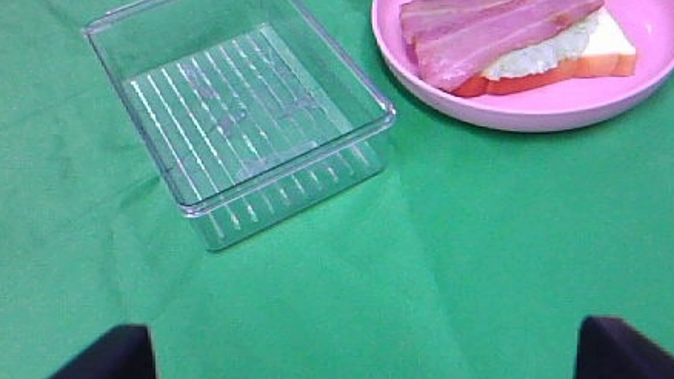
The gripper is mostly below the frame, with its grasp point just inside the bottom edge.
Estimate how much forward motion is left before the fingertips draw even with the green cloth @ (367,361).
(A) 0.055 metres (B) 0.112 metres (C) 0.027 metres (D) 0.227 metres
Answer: D
